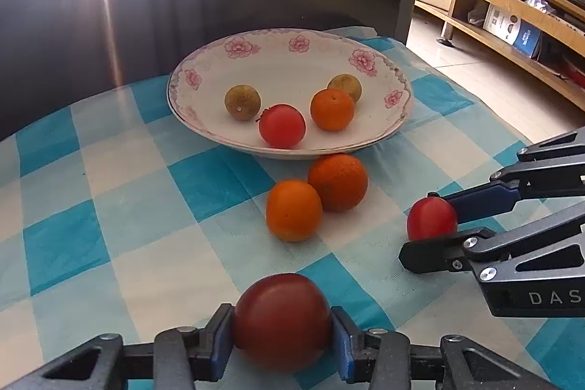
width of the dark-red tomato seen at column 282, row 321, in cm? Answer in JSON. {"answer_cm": 3.7}
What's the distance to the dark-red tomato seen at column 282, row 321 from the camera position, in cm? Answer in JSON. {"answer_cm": 12.2}
